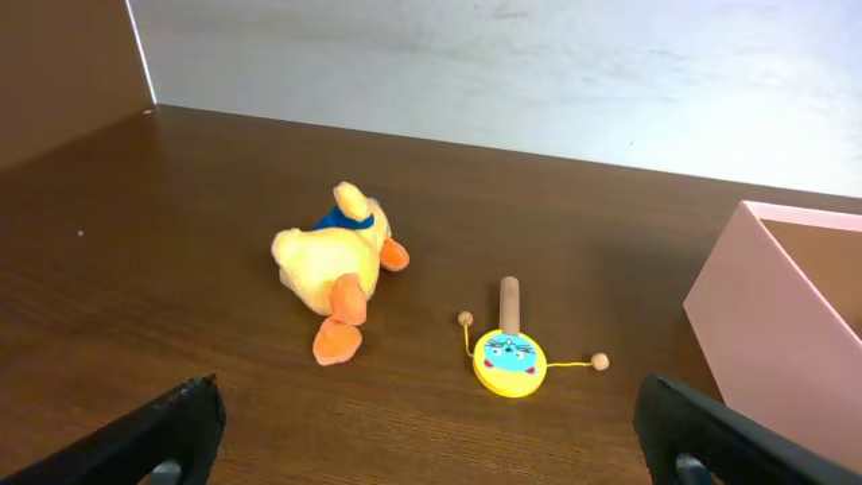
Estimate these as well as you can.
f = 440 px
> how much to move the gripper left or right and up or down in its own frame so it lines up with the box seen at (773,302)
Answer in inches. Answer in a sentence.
Aligning the claw with the box seen at (773,302) in the gripper's frame takes 8.1 in right and 2.9 in down.
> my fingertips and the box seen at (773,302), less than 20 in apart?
Yes.
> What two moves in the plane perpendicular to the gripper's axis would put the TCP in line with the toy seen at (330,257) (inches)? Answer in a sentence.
The alignment correction needed for the toy seen at (330,257) in the gripper's frame is 2.8 in left and 2.8 in down.
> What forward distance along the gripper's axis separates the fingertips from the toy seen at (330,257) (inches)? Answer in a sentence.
Projected onto the approach axis, the distance from the fingertips to the toy seen at (330,257) comes to 7.8 in.
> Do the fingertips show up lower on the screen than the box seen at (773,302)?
Yes.
